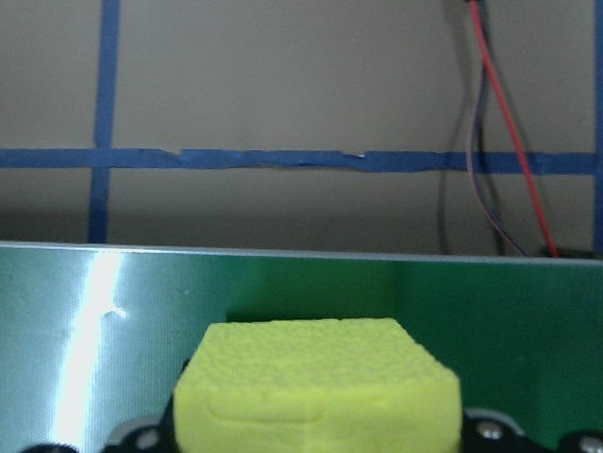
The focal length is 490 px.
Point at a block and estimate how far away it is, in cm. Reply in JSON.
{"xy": [316, 390], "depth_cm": 11.1}
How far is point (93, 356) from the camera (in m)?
0.173
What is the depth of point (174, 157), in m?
0.244
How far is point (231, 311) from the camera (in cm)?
16.7
